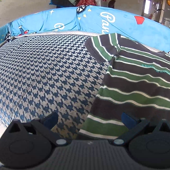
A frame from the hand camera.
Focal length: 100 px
Which object, the bed at (42, 73) or the striped shirt at (144, 83), has more distance to the camera?
The bed is farther.
what's the real distance the bed at (42, 73) to point (76, 100)
(in centimeters)
15.0 cm
Point (62, 162) or point (73, 31): which one is nearer the camera?
Point (62, 162), I think.
